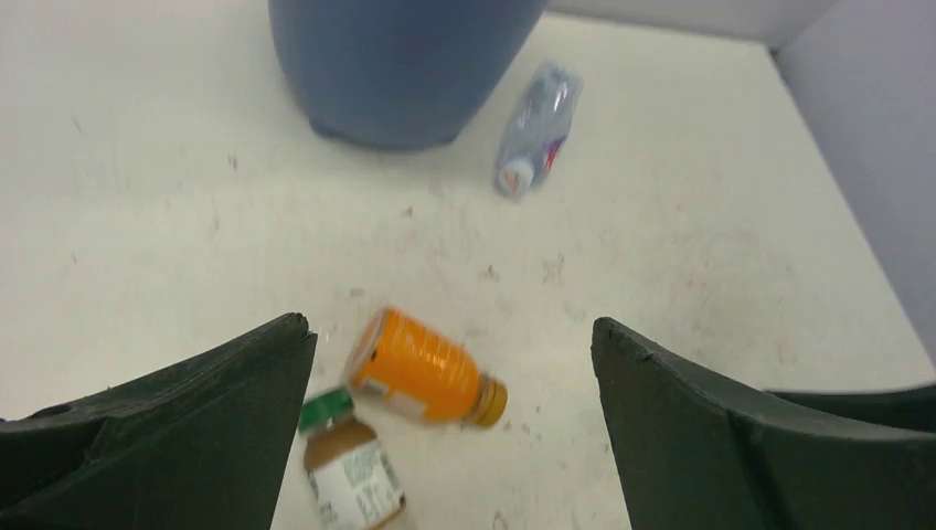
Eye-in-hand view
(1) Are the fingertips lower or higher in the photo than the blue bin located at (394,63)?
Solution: lower
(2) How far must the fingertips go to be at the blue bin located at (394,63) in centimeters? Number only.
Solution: 24.6
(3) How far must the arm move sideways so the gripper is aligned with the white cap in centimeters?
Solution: 4.9 right
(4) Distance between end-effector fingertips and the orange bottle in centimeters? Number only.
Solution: 18.9
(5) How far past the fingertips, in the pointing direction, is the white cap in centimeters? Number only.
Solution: 27.8
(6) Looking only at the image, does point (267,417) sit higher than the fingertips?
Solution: no
